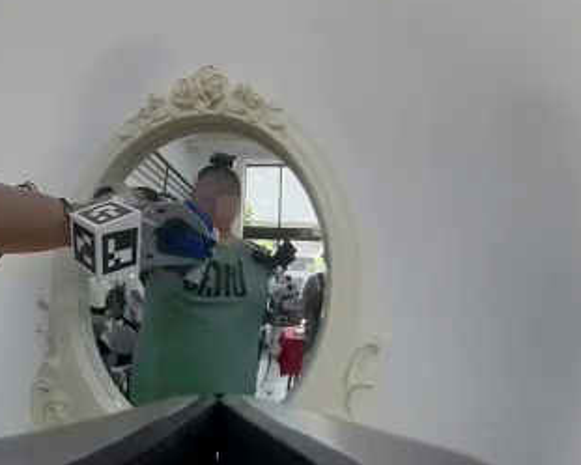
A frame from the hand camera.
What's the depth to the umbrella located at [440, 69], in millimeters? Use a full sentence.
I don't see the umbrella anywhere in the frame.
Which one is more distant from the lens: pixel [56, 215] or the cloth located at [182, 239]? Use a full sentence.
Measured from the camera, the farther of pixel [56, 215] and the cloth located at [182, 239] is the cloth located at [182, 239].
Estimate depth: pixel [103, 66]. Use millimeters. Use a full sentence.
The camera is separated from pixel [103, 66] by 489 mm.
